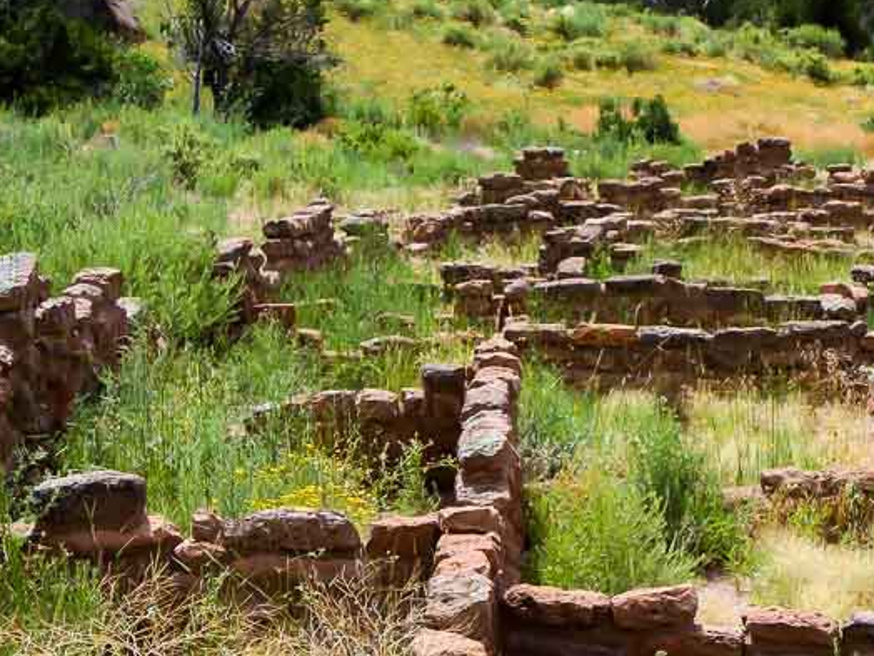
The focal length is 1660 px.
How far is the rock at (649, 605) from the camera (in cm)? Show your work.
Endpoints: (610, 612), (698, 605)
Real span: about 36.2 cm
Apparent span = sqrt((698 - 610)^2 + (612 - 605)^2) = 88 px
Distance from the camera = focal length * real span / apparent span = 1660 * 36.2 / 88 = 682.9 cm
